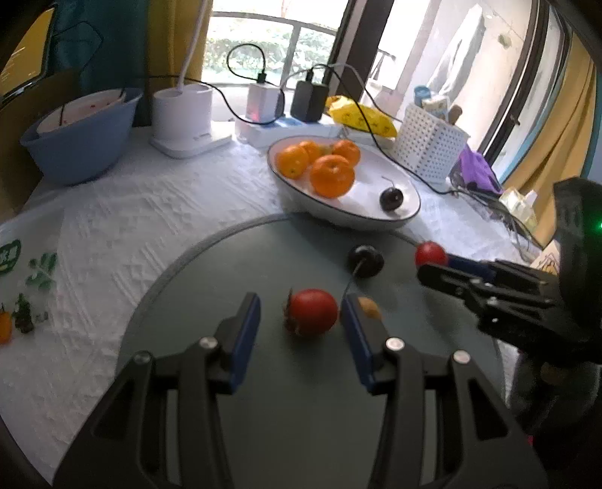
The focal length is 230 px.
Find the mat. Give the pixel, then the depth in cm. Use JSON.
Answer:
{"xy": [226, 282], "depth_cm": 14.8}

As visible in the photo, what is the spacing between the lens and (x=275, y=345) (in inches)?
5.02

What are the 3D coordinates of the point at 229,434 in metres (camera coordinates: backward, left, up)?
(-0.085, 0.036, -0.099)

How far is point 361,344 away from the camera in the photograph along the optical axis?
80mm

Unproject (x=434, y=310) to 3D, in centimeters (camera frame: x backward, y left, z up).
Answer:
(-17.0, -11.8, -5.9)

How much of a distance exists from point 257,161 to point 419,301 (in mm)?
234

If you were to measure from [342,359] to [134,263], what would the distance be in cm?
15.8

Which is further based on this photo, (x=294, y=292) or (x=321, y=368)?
(x=294, y=292)

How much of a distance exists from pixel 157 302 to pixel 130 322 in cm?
2.4

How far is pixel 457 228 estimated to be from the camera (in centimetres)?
27.6

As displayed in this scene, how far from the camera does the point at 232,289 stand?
0.478 feet

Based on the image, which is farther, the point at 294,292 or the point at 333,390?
the point at 294,292

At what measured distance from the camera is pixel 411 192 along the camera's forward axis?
248mm

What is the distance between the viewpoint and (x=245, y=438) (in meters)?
0.085

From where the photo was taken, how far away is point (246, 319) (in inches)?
3.75

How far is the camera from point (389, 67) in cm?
159.5

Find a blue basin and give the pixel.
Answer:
(79, 143)

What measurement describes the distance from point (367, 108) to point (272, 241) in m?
0.342

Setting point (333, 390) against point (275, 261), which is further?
point (275, 261)
